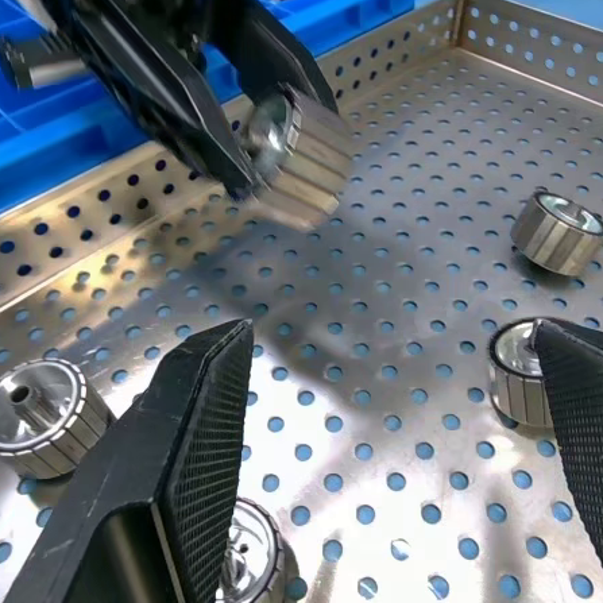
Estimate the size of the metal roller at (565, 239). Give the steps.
True span ≈ 3.4 cm
Edge pixels: (522, 210), (591, 256)
Span in the image = √((591 − 522)² + (256 − 210)²) = 83 px
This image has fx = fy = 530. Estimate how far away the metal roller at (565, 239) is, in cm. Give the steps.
Depth = focal length × true span ÷ span in the image = 530 × 3.4 ÷ 83 = 21.7 cm
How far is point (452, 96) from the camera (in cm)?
33.8
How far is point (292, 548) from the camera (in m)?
0.167
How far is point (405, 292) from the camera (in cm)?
23.3
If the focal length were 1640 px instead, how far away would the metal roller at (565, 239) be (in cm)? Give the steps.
Depth = focal length × true span ÷ span in the image = 1640 × 3.4 ÷ 83 = 67.2 cm
